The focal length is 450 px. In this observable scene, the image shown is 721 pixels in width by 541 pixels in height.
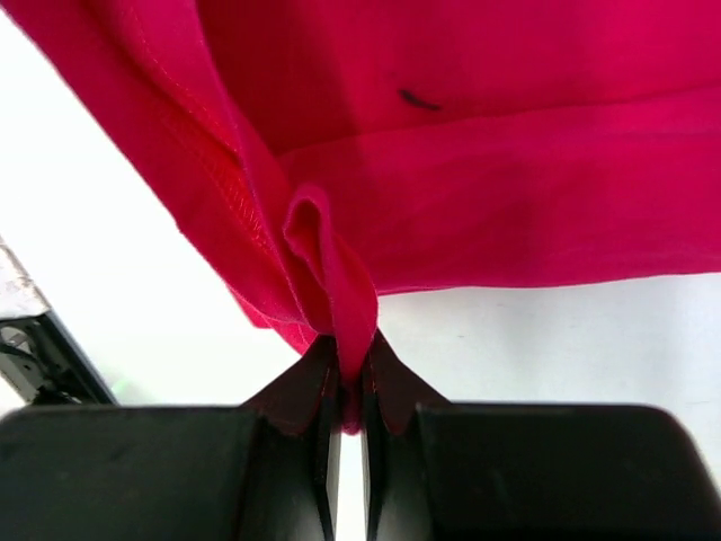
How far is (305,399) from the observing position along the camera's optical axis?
8.2 centimetres

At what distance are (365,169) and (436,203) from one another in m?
0.033

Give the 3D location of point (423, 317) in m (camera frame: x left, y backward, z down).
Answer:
(-0.036, -0.243, 0.026)

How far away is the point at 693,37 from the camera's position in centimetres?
15.0

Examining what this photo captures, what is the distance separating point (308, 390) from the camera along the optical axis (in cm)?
8.7

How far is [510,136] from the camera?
0.172 m

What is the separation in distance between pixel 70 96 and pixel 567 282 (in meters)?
0.263

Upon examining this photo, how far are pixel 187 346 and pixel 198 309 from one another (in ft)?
0.135

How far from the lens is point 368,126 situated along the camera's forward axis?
189 millimetres

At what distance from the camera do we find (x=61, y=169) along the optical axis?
0.842ft

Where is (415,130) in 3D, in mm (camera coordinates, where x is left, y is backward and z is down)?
(-25, -186, -58)

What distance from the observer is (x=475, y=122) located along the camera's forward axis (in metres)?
0.179

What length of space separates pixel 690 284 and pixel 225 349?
265 millimetres

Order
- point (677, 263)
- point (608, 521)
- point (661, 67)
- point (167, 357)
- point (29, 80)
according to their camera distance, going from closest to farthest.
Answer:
1. point (608, 521)
2. point (661, 67)
3. point (677, 263)
4. point (29, 80)
5. point (167, 357)

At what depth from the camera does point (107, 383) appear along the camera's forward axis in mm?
370

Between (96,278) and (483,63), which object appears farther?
(96,278)

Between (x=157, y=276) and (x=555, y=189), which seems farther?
(x=157, y=276)

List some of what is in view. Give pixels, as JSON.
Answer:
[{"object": "cloth", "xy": [338, 282]}]
